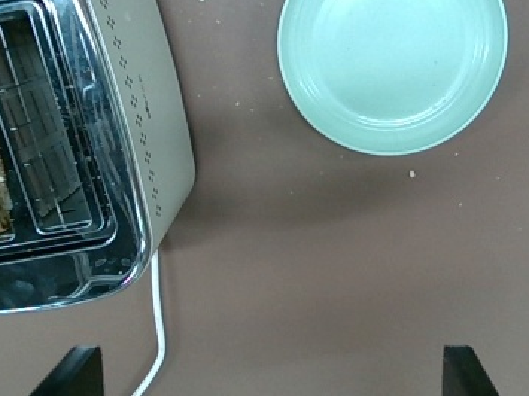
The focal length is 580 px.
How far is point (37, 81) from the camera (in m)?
0.389
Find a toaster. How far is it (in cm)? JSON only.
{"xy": [43, 15], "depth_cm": 33.7}
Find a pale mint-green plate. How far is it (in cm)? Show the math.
Pixel: (394, 33)
Opposite edges: (279, 39), (507, 39)
Span in pixels = 507 - 279 = 228 px
Real span ~ 19.9 cm
Distance = focal length * real span / span in pixels = 580 * 19.9 / 228 = 50.6 cm
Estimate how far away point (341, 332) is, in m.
0.600
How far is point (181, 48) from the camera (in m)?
0.523
